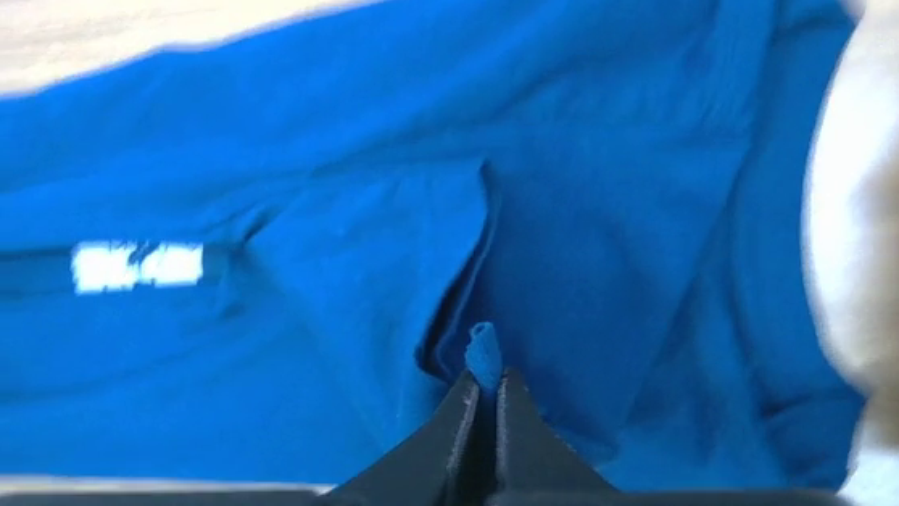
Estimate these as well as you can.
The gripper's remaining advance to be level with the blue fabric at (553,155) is 123 mm.
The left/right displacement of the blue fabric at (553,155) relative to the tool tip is 21 mm to the right.
